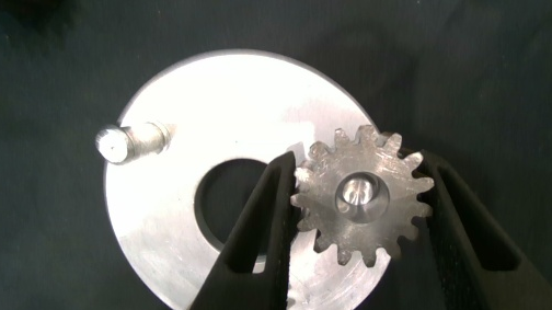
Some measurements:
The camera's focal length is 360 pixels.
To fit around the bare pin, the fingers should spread 13 mm.
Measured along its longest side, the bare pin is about 30 mm.
